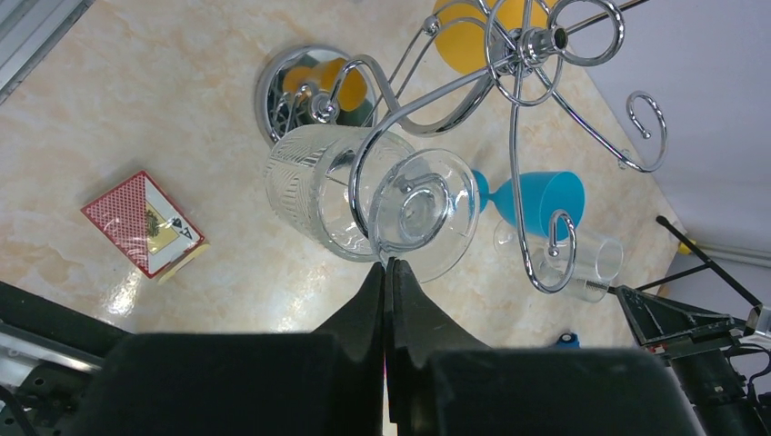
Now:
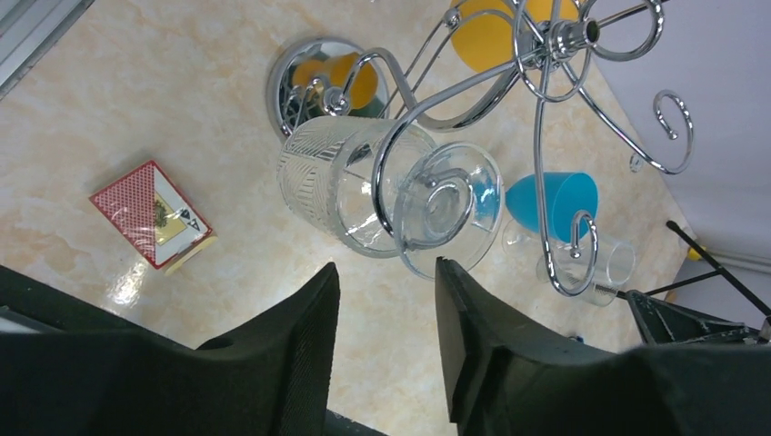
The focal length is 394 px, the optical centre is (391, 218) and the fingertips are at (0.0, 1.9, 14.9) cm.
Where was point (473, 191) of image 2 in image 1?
[448, 196]
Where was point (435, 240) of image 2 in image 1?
[412, 243]
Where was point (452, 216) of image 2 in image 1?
[428, 220]
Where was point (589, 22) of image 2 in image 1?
[557, 29]
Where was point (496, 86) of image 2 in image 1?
[475, 91]
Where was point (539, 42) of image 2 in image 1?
[511, 49]
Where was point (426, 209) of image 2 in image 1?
[402, 213]
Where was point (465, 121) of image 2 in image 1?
[446, 125]
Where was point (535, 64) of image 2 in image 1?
[508, 70]
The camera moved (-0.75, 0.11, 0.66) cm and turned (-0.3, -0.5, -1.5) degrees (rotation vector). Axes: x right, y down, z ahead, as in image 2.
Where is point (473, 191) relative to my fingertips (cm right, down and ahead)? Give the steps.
Same point in image 1: (448, 196)
Lens distortion: small
With the camera's turn undone = (448, 196) rotated by (0.3, 0.5, 1.5) degrees = (452, 195)
Shift in x = 452 − 473 = -21 px
Pixels from centre = 452 − 391 = 61 px
Depth = (focal length × move right − pixels from centre × move ahead) ÷ shift = (394 × (-0.75) − 61 × 0.66) ÷ (-21) = (-295.5 − 40.26) ÷ (-21) = -335.76 ÷ (-21) = 16.0 cm
Right of the camera = (x − centre x) × depth ÷ focal length = (473 − 391) × 16.0 ÷ 394 = 3.3 cm
Down from the camera = (y − centre y) × depth ÷ focal length = (191 − 218) × 16.0 ÷ 394 = -1.1 cm
Offset = (right, down, depth) − fingertips = (3.3, -1.1, 16.0) − (0.0, 1.9, 14.9) = (3.3, -3.0, 1.1) cm
Would closing now pinch that exact spot? no
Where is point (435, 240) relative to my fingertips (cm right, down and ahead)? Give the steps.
Same point in image 1: (412, 243)
Lens distortion: small
With the camera's turn undone = (412, 243) rotated by (0.3, 0.5, 1.5) degrees = (415, 242)
Shift in x = 415 − 435 = -20 px
Pixels from centre = 415 − 391 = 24 px
Depth = (focal length × move right − pixels from centre × move ahead) ÷ shift = (394 × (-0.75) − 24 × 0.66) ÷ (-20) = (-295.5 − 15.84) ÷ (-20) = -311.34 ÷ (-20) = 15.6 cm
Right of the camera = (x − centre x) × depth ÷ focal length = (435 − 391) × 15.6 ÷ 394 = 1.7 cm
Down from the camera = (y − centre y) × depth ÷ focal length = (240 − 218) × 15.6 ÷ 394 = 0.9 cm
Offset = (right, down, depth) − fingertips = (1.7, 0.9, 15.6) − (0.0, 1.9, 14.9) = (1.7, -1.0, 0.7) cm
Would closing now pinch that exact spot? maybe
